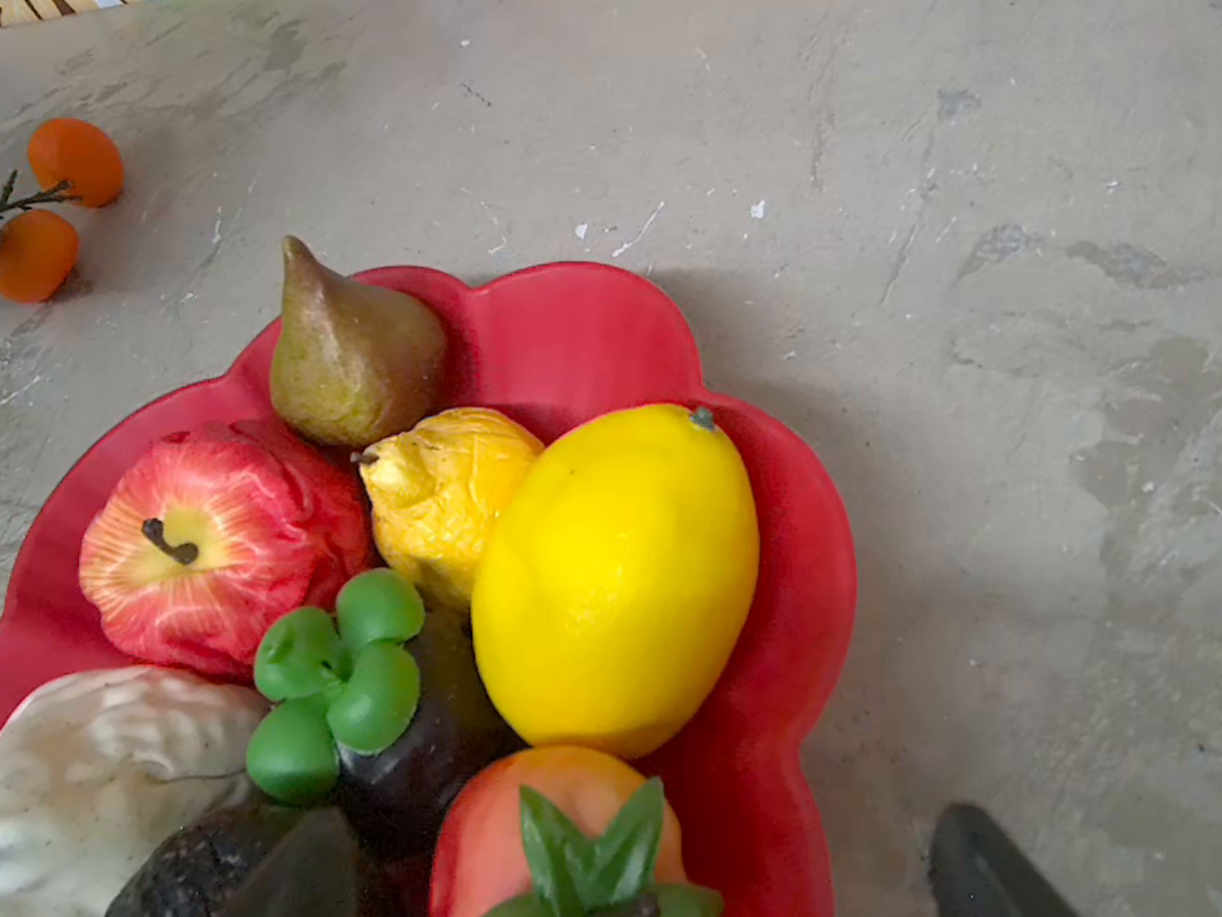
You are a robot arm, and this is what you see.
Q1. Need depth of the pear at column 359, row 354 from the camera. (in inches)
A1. Depth: 9.6 inches.

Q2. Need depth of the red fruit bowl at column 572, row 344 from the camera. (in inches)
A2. Depth: 10.4 inches.

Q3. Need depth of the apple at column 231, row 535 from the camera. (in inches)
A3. Depth: 8.6 inches.

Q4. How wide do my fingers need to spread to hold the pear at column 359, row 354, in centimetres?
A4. Best guess: 4.7 centimetres.

